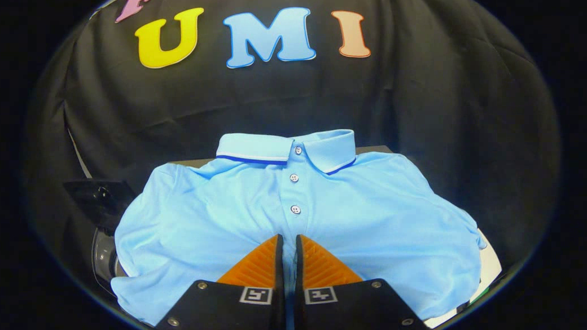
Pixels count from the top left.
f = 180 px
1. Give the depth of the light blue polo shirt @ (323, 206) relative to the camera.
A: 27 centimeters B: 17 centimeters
B
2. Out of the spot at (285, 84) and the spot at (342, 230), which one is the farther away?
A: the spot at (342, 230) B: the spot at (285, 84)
B
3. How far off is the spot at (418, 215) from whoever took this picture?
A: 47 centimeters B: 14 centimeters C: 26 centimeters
B
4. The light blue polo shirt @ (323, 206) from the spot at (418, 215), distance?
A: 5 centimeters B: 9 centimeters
B
